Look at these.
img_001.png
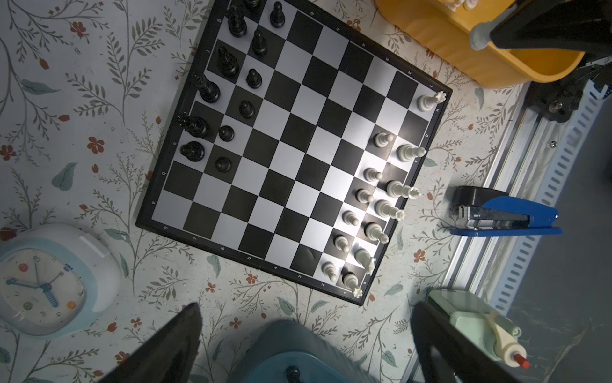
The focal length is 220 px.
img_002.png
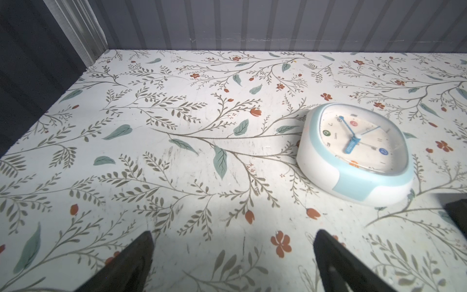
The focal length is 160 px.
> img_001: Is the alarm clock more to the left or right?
Left
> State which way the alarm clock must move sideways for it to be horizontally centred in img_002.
Left
